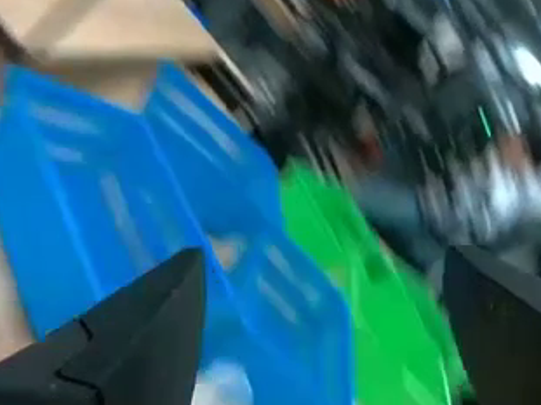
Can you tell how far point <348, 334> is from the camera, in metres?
0.455 m
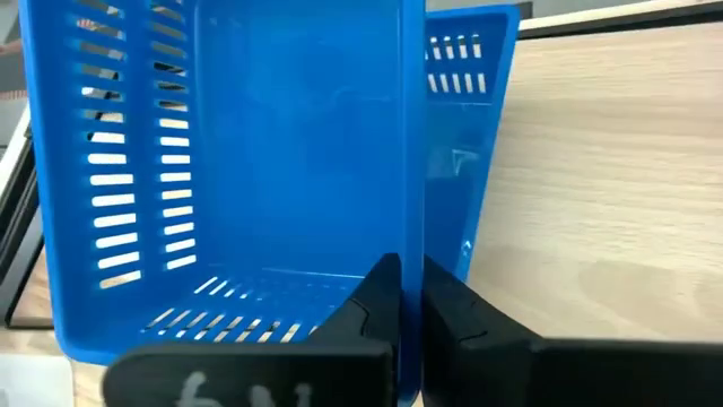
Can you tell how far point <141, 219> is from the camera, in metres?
0.152 m
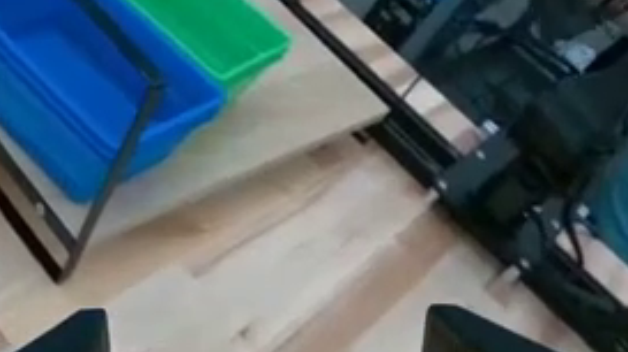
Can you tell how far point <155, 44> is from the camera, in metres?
0.508 m
